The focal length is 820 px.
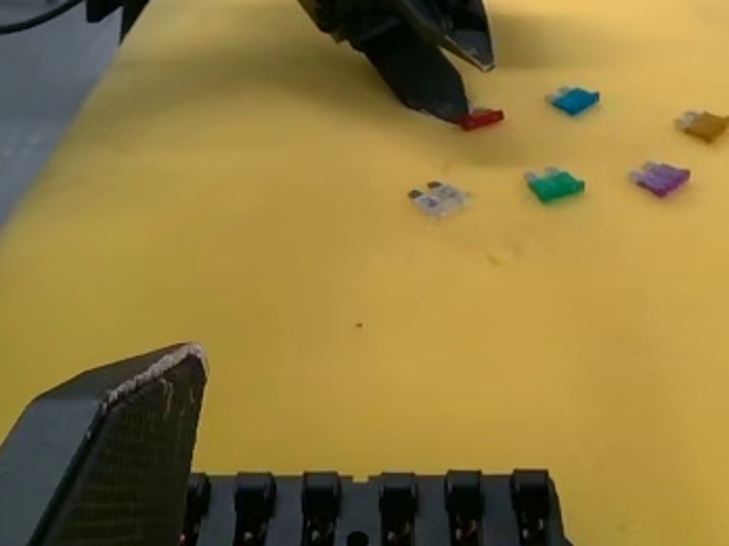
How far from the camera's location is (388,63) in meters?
0.385

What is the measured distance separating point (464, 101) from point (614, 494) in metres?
0.207

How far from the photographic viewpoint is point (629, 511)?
0.214 metres

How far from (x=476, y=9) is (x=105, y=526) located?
0.316 meters

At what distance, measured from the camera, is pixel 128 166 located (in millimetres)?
353

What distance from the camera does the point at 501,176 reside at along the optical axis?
33.3cm

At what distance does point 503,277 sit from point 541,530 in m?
0.121

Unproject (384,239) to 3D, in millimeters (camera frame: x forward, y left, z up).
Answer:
(306, -8, 12)

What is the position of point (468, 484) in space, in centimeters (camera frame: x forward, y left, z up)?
(18.5, -2.4, -4.8)

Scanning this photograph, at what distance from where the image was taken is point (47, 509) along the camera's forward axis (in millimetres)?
63

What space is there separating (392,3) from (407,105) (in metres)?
0.045

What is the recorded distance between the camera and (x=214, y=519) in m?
0.185

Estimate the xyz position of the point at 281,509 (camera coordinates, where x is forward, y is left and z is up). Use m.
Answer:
(0.187, 0.019, -0.054)

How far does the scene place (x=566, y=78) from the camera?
396mm

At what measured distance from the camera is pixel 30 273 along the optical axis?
0.305 meters

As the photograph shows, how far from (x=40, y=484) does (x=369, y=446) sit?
0.174m

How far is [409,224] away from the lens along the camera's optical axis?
0.312 meters

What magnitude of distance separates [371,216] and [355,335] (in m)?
0.064
